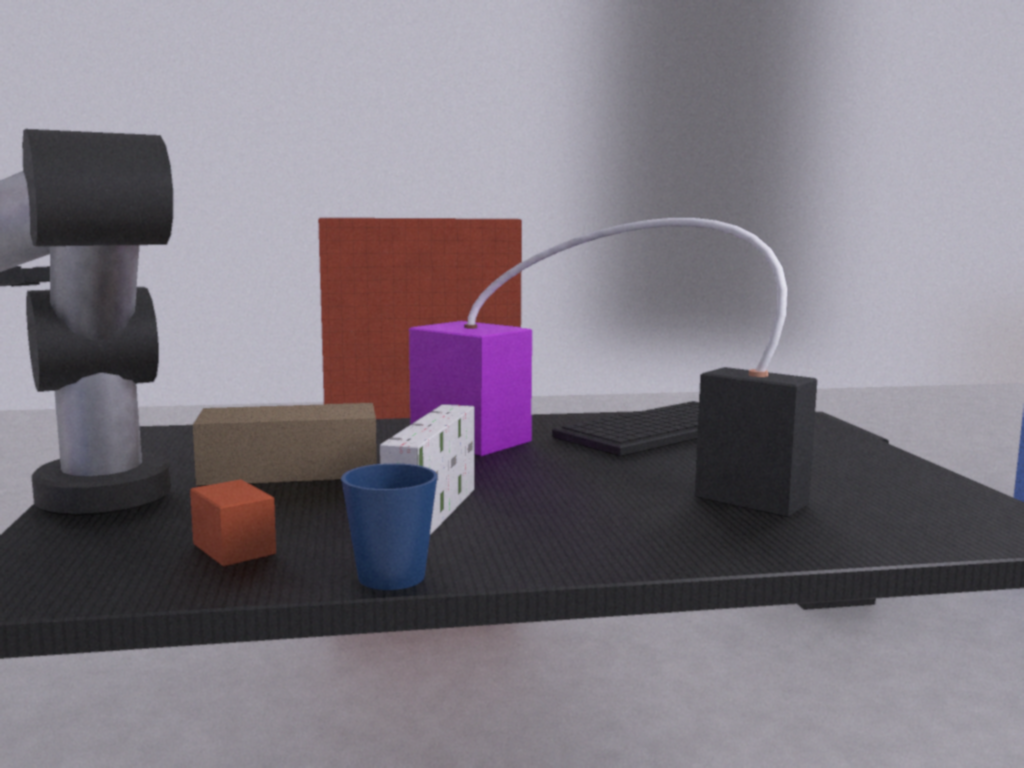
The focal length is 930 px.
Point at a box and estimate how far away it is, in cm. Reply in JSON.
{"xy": [283, 442], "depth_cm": 105.7}
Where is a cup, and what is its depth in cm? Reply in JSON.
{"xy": [390, 522], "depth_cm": 74.7}
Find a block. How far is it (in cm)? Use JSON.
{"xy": [233, 522], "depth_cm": 81.1}
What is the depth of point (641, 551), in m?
0.857
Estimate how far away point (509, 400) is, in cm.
121.1
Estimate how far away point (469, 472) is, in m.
1.020
